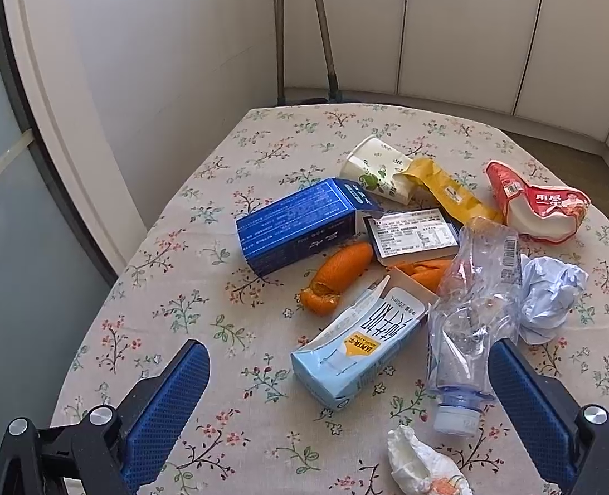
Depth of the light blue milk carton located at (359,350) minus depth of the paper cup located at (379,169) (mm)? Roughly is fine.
-145mm
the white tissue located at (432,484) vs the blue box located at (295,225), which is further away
the blue box
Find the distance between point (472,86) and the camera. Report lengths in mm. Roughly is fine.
922mm
